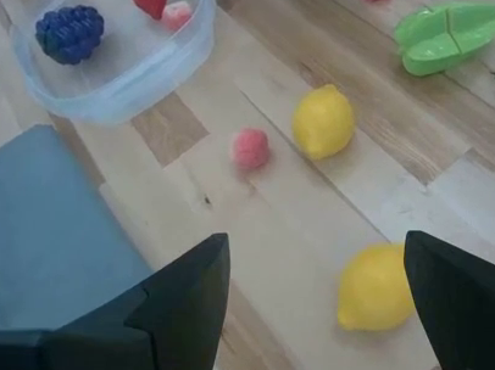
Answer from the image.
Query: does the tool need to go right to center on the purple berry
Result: no
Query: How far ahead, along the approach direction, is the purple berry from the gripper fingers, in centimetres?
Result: 28.0 cm
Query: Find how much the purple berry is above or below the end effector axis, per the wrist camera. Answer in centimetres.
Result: 5.6 cm up
